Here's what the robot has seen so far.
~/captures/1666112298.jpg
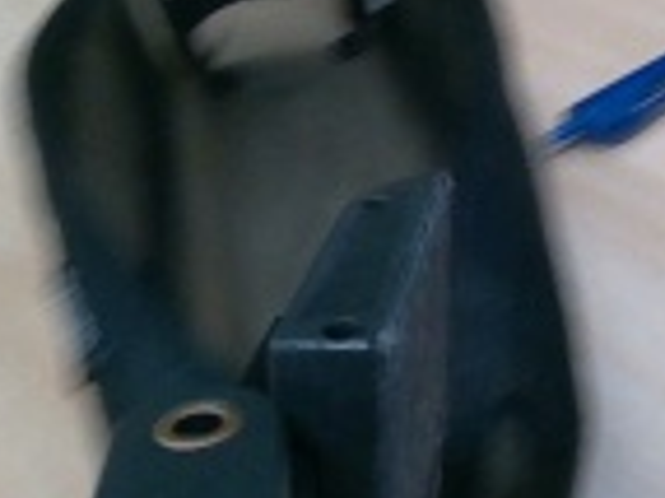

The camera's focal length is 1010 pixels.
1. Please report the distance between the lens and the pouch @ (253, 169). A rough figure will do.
Approximately 29 cm.
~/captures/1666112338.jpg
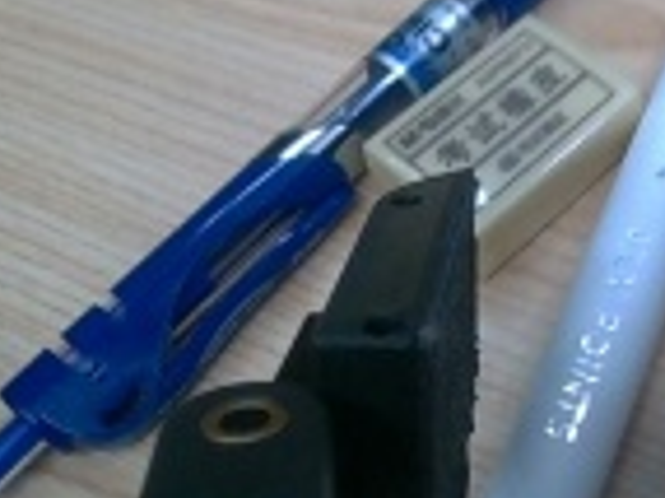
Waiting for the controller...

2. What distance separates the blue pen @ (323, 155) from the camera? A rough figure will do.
Approximately 14 cm.
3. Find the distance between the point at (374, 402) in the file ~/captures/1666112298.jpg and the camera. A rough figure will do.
Approximately 8 cm.
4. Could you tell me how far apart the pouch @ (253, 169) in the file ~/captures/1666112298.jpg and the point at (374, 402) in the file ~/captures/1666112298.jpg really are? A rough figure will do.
Approximately 22 cm.
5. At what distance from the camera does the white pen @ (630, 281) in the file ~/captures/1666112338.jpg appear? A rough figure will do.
Approximately 12 cm.
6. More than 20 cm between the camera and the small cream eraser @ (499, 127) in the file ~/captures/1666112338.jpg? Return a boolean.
False
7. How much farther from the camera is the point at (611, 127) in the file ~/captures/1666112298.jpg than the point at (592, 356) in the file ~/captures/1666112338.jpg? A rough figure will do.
15 cm.
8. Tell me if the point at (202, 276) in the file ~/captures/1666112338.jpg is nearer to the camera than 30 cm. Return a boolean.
True
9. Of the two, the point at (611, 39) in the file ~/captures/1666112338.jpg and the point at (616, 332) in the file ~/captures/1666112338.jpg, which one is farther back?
The point at (611, 39) in the file ~/captures/1666112338.jpg.
